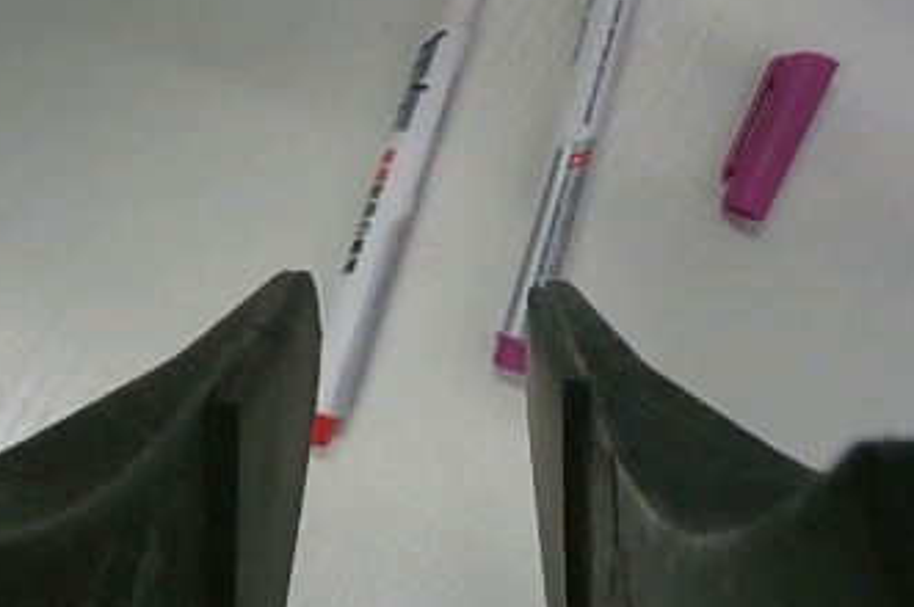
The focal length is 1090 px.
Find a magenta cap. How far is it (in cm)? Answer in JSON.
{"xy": [782, 108], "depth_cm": 25.3}
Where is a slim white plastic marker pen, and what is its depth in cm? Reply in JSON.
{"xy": [603, 31], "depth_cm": 25.3}
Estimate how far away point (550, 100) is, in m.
0.256
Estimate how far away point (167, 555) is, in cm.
7.9
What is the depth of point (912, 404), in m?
0.260
